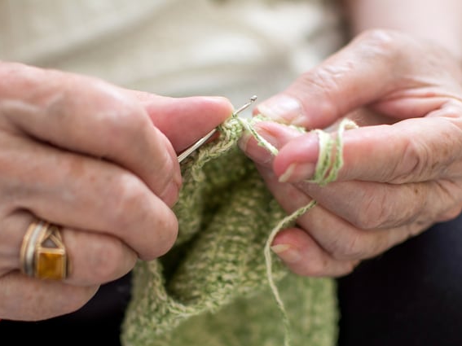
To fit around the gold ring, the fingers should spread 2.3 cm.
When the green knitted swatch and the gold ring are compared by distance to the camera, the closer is the gold ring.
